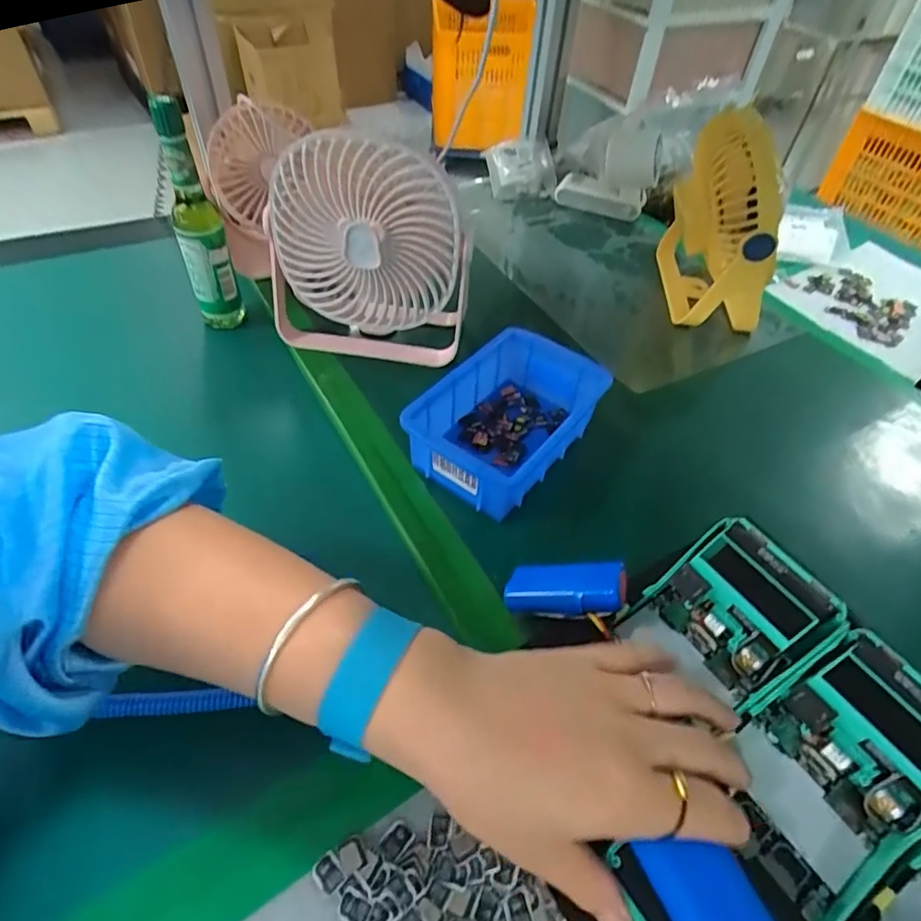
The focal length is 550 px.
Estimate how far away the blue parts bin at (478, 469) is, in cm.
41.9
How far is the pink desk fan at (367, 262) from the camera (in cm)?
45.9
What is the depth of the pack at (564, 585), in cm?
32.3
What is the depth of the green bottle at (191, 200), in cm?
47.3
